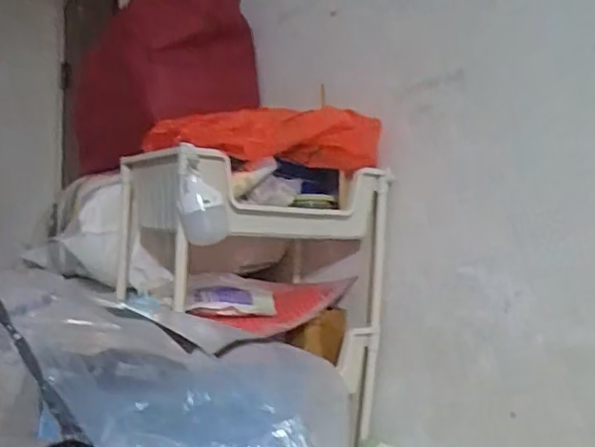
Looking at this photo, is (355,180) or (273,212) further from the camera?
(355,180)

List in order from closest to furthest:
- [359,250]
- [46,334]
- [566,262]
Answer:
1. [46,334]
2. [566,262]
3. [359,250]

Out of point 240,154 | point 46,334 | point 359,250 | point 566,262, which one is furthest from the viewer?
point 359,250

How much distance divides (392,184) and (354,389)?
375 millimetres

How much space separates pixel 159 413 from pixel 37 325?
0.551 feet

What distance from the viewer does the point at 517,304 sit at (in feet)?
2.79

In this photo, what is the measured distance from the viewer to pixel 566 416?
796 mm

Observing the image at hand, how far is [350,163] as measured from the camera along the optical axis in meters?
1.00

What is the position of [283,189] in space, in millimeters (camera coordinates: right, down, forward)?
(-24, -58, 1023)

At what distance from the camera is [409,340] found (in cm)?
102.9

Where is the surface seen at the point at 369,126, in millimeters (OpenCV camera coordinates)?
(120, -161, 1002)

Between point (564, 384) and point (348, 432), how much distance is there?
403mm

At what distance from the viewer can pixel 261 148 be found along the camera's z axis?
86.7 cm

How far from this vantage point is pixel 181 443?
15.92 inches

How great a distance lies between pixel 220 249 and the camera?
1.20 meters

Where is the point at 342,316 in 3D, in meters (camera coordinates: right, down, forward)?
(0.081, 0.167, 1.078)

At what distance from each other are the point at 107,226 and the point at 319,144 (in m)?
0.46

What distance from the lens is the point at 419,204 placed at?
102.1 cm

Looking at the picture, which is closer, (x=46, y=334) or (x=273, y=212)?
(x=46, y=334)

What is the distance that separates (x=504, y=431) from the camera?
87.1 centimetres

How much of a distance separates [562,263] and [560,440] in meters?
0.24

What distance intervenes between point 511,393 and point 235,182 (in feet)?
1.68

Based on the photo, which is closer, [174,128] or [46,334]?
[46,334]
